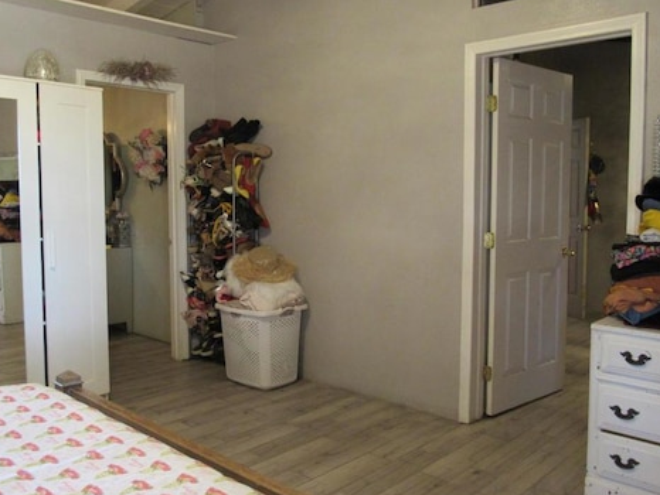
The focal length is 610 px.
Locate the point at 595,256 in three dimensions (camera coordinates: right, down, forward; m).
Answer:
(2.67, 0.09, 6.12)

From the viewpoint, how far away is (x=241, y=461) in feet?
10.0

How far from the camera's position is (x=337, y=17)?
13.1 ft

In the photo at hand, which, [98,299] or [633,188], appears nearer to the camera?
[633,188]

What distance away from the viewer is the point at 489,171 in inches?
136

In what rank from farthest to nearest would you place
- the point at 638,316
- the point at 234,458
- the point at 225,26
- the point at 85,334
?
the point at 225,26
the point at 85,334
the point at 234,458
the point at 638,316

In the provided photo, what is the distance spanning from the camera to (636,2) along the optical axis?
2750 mm

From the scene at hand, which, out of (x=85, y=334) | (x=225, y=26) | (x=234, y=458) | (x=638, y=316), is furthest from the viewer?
(x=225, y=26)

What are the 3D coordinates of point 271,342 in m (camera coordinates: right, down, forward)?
(-0.39, 0.64, 4.13)

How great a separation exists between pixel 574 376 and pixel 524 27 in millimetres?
2504

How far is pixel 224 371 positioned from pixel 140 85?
2178mm

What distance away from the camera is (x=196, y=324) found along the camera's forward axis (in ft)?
15.5

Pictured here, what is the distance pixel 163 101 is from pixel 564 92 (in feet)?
10.5

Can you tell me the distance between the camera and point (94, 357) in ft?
12.8

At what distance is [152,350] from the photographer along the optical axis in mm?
5208

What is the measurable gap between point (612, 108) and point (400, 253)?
347 cm

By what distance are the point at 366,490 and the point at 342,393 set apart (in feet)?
4.40

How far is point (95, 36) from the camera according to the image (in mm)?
4203

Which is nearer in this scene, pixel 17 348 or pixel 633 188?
pixel 633 188

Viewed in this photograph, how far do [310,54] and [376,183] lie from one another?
1.05m

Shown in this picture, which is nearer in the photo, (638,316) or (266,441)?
(638,316)

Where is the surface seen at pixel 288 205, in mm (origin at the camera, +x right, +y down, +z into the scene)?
(-301, -303, 4435)

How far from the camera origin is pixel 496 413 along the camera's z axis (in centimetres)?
362
